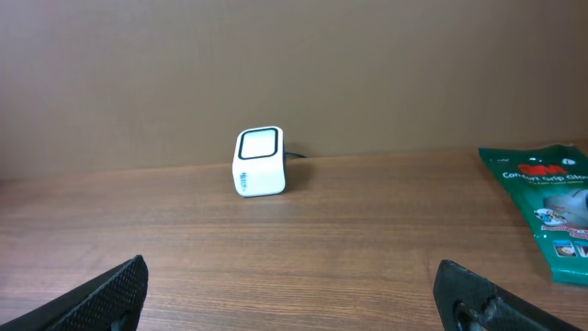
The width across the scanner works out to 9.0 cm.
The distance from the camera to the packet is 37.5 cm.
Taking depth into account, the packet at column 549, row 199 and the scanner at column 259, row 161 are 40.8 cm apart.
